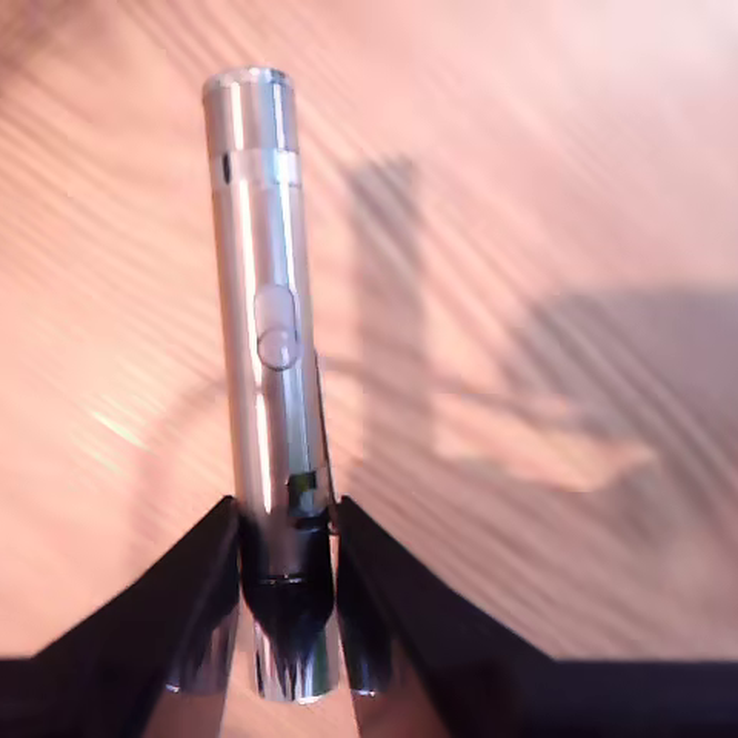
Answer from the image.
[request] Would you mind estimating how wide the metallic laser pointer is?
[reply] The span of the metallic laser pointer from edge to edge is 1.7 cm.
[request] What is the length of the metallic laser pointer at its widest or tallest, whichever is longer?
[reply] At its longest, the metallic laser pointer measures roughly 11.1 cm.
[request] depth of the metallic laser pointer
[reply] The distance from the camera to the metallic laser pointer is 12.6 cm.
